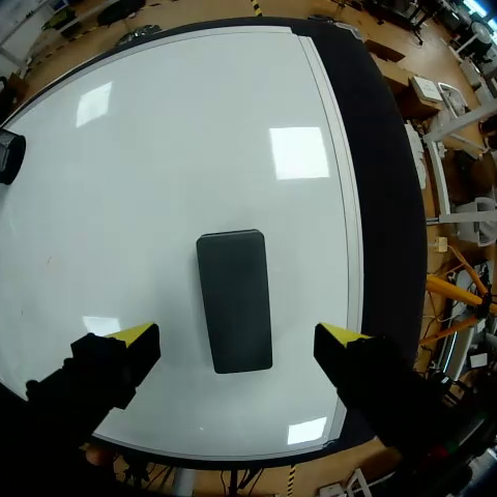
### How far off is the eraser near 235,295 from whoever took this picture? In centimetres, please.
The depth is 14.9 cm.

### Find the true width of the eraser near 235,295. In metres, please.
I'd put it at 0.046 m.

